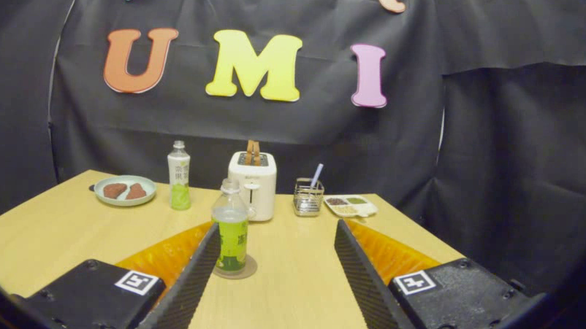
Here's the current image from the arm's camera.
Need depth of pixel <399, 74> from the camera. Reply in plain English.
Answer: Pixel <399, 74> sits about 91.4 cm away.
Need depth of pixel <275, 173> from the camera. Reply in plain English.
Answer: Pixel <275, 173> sits about 61.9 cm away.
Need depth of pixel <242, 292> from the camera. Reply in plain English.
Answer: Pixel <242, 292> sits about 34.7 cm away.
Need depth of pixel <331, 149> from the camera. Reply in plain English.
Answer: Pixel <331, 149> sits about 93.2 cm away.
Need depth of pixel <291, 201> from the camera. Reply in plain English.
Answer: Pixel <291, 201> sits about 82.3 cm away.
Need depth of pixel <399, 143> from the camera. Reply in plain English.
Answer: Pixel <399, 143> sits about 98.6 cm away.
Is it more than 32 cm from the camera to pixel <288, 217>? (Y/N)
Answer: Y.
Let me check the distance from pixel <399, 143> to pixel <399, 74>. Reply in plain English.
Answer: Close to 35.8 cm.
